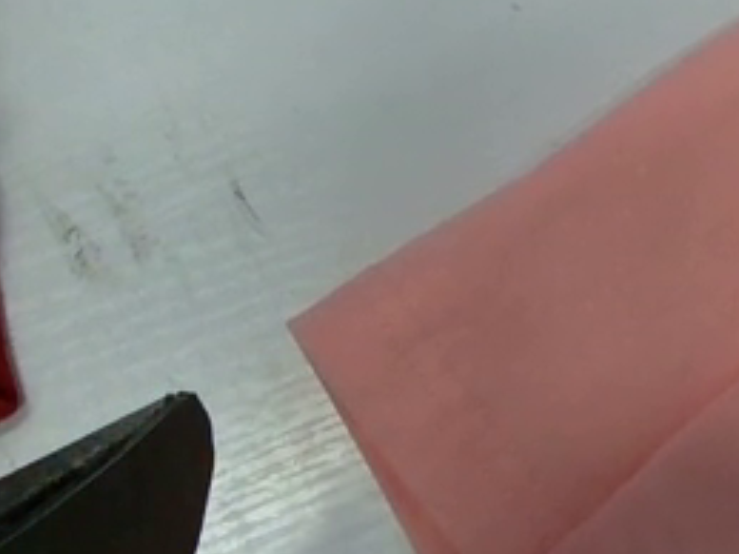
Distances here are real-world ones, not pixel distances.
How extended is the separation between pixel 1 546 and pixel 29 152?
0.19 m

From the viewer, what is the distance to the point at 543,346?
0.25m

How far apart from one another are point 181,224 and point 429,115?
0.208 feet

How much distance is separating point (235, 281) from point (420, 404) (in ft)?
0.17

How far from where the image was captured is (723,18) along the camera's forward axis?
270mm

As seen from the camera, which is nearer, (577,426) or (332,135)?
(577,426)

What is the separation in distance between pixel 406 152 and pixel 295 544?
3.70 inches

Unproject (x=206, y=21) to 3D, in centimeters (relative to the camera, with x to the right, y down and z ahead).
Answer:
(-3.8, -6.2, 28.1)

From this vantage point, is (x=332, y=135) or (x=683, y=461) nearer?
(x=683, y=461)

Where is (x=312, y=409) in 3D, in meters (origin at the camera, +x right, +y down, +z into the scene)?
(-0.012, 0.030, 0.260)

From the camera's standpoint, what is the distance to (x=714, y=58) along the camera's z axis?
25.7cm

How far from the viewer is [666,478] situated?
0.788ft

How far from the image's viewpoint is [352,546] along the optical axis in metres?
0.25

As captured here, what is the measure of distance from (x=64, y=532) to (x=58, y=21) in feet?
0.64

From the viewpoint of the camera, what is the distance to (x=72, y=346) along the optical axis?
0.878ft

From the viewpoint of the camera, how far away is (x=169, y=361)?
265mm

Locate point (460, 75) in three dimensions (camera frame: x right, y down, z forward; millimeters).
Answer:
(23, -49, 273)

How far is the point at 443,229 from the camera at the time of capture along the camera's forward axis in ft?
0.83

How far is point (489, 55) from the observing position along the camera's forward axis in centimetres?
27.3

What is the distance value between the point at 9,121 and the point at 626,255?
148 millimetres

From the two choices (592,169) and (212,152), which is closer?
(592,169)
